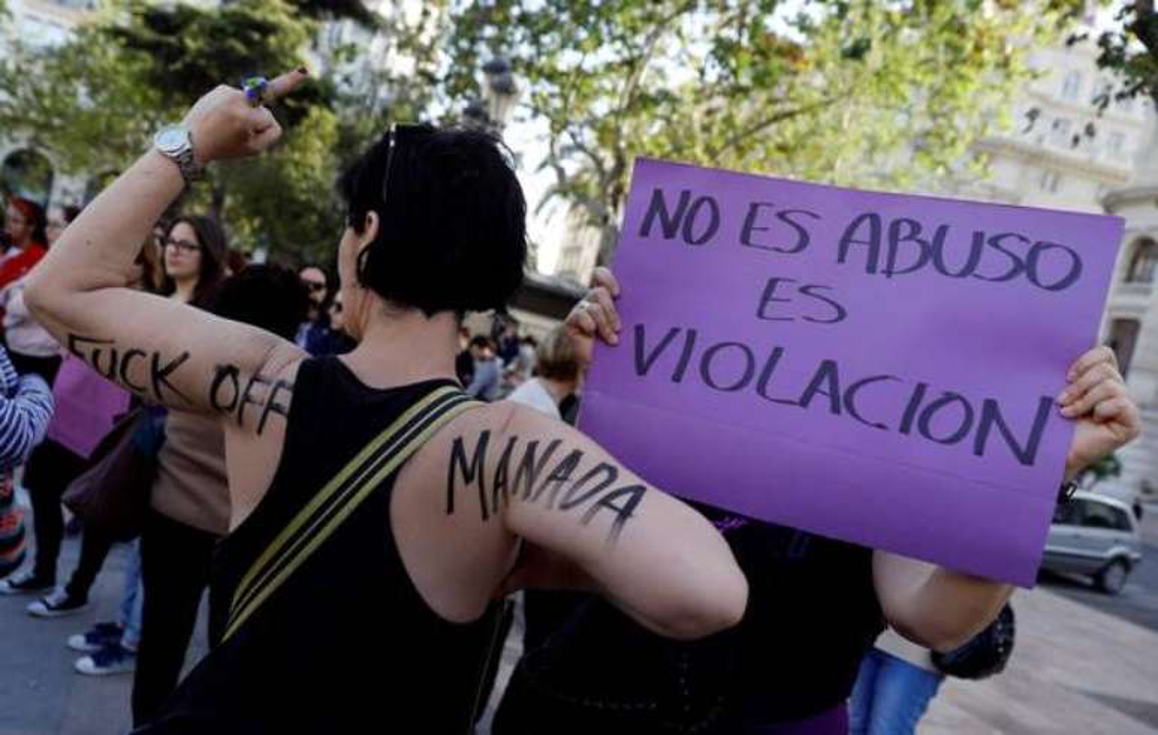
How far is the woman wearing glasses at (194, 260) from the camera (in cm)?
379.7
